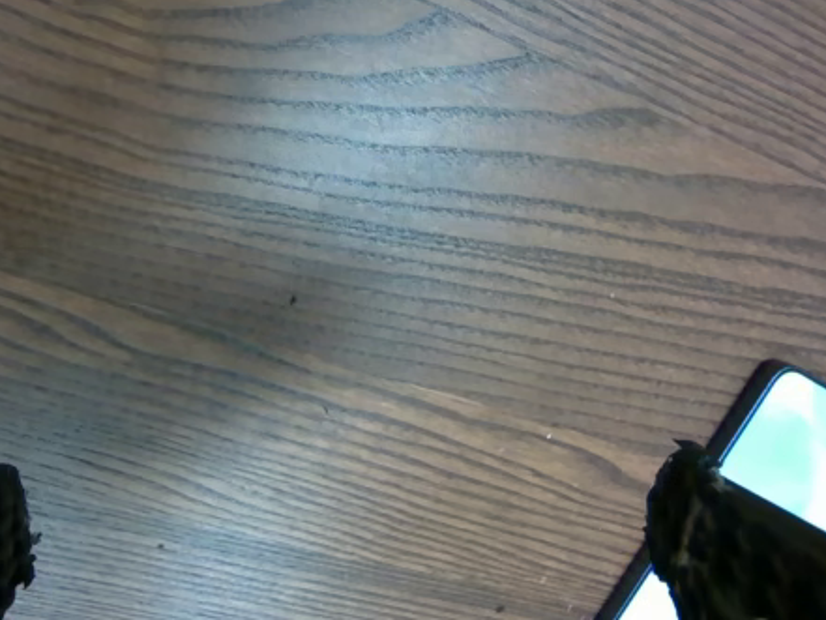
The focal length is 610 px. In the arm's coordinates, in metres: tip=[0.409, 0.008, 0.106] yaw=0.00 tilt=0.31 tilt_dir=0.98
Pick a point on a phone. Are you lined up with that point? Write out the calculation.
Phone: at (802, 444)
Going straight down, the gripper lands at: (263, 317)
Gap right in the image ≈ 0.216 m
Gap up in the image ≈ -0.058 m
Image right, in the arm's axes = (cos(yaw), sin(yaw)) = (cos(0.00), sin(0.00)) = (1.000, 0.000)
Image up, in the arm's axes = (-sin(yaw), cos(yaw)) = (0.000, 1.000)
Move = gap right × image right + gap up × image up = 0.216 × (1.000, 0.000) + (-0.058) × (0.000, 1.000) = (0.216, -0.058) m
Target = tip + move = (0.409, 0.008) + (0.216, -0.058) = (0.625, -0.050) m
Length of the move = √(0.216² + (-0.058)²) = 0.224 m
Lined up (within 0.02 m)? 0.224 ≥ 0.02, so no
